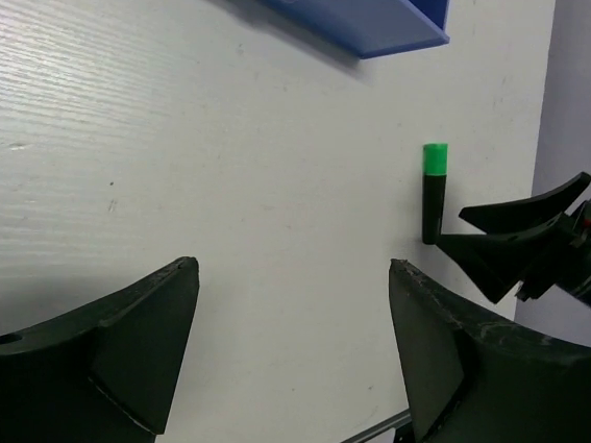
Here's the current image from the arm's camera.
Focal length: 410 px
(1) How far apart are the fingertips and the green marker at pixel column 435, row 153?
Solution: 31cm
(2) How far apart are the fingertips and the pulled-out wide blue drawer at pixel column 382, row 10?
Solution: 19cm
